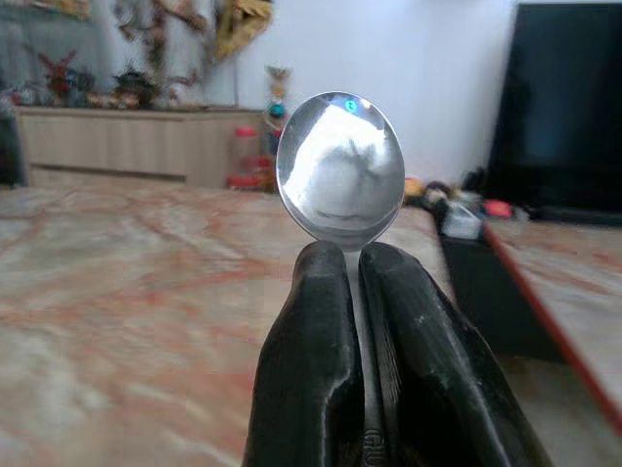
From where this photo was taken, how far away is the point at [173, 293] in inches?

about 16.8 inches

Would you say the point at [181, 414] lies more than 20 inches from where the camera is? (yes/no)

no

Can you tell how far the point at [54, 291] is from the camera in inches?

about 16.7 inches

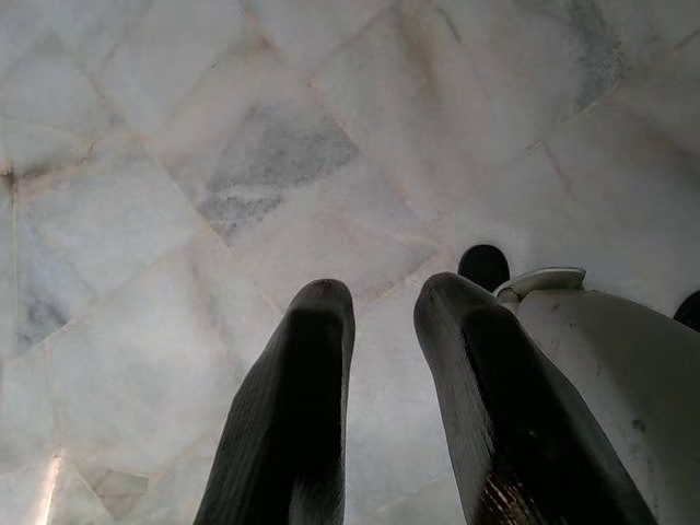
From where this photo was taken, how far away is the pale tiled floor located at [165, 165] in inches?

about 28.3 inches

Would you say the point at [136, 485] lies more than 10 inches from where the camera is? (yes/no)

yes

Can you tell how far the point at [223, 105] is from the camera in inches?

about 27.4 inches

